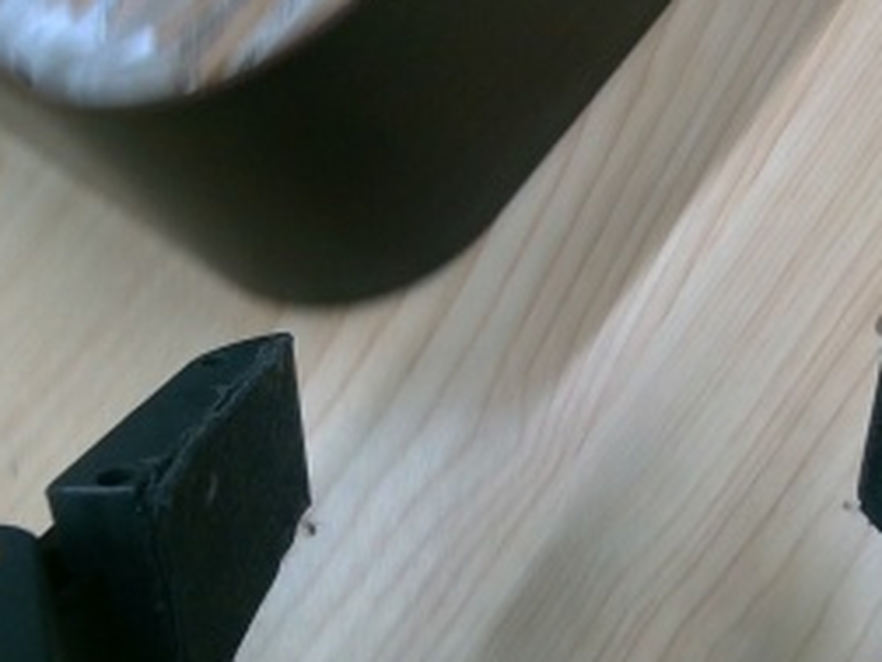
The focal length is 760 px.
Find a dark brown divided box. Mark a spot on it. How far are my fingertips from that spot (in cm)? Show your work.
Where the fingertips would meet: pixel (565, 366), depth: about 10.8 cm
Dark brown divided box: pixel (327, 173), depth: about 12.4 cm
Forward = object depth - fingertip depth = 12.4 - 10.8 = 1.6 cm
Right of the fingertips: about -3.8 cm
Down from the fingertips: about -3.2 cm
Straight-line distance = sqrt(forward^2 + right^2 + down^2) = sqrt(1.6^2 + (-3.8)^2 + (-3.2)^2) = 5.2 cm
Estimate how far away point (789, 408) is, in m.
0.14
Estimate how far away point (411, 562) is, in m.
0.14
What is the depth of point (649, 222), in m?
0.16
